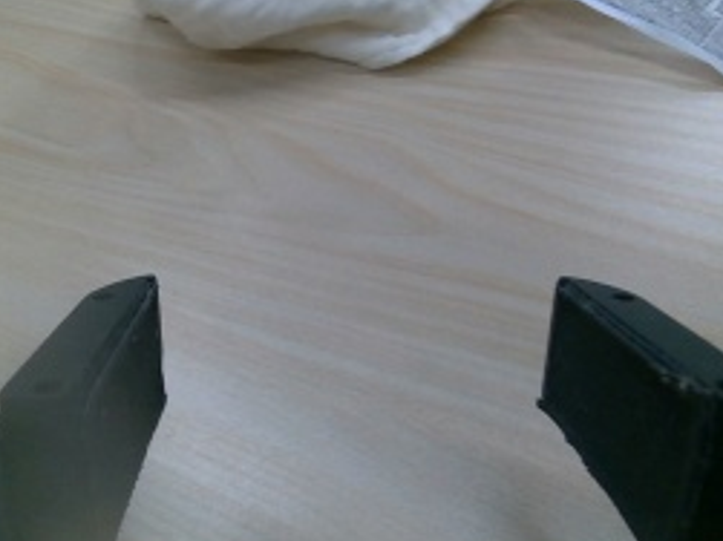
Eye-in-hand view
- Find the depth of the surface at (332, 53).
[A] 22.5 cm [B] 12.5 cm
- A
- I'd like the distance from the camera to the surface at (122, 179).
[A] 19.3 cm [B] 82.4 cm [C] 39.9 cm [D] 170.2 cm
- A
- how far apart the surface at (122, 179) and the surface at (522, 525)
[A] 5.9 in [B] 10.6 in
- A
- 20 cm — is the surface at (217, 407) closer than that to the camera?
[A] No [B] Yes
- B
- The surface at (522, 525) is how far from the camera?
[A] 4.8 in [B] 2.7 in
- A
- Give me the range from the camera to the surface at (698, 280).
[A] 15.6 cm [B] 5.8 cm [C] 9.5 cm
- A
